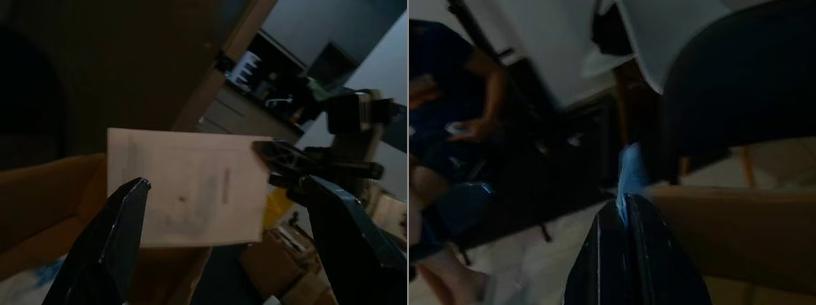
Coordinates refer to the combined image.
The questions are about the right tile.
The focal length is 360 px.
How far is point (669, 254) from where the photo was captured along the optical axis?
82 mm

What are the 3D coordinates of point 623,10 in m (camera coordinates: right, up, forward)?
(0.032, 0.436, 1.113)

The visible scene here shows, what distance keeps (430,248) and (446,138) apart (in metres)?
0.990

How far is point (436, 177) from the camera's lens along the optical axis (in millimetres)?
1066

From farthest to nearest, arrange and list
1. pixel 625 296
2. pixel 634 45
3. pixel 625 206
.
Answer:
pixel 634 45 → pixel 625 206 → pixel 625 296

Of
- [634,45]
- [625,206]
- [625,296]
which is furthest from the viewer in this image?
[634,45]

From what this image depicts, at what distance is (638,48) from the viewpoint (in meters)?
1.094

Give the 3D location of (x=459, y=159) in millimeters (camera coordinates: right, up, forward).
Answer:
(-486, -22, 1130)

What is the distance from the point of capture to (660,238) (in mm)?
86

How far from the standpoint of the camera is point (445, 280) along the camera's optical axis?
0.971 meters

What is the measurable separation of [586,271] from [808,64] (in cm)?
46.2

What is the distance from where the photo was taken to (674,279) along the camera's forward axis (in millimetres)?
75

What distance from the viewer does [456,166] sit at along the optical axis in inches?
44.05

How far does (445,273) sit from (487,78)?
66.6 centimetres

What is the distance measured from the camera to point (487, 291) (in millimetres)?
1000

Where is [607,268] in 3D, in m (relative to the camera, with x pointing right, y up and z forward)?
(-0.001, -0.024, 0.075)

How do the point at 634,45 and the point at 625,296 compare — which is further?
the point at 634,45

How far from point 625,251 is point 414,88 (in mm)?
1286

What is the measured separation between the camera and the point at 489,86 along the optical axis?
126.0 centimetres

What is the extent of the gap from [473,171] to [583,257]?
3.846ft
